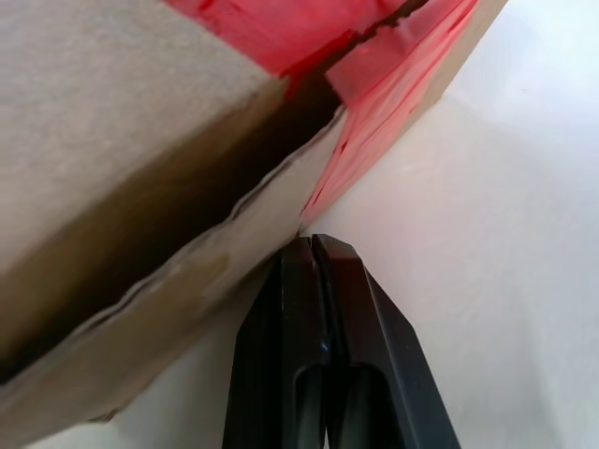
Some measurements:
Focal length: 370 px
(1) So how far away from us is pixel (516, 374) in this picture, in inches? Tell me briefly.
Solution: About 3.4 inches from the camera.
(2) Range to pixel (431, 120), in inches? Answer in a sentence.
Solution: It's 4.9 inches away.
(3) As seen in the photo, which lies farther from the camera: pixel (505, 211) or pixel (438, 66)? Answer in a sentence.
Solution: Pixel (505, 211) is the farther one.
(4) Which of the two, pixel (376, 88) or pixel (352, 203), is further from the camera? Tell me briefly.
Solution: Farther: pixel (352, 203)
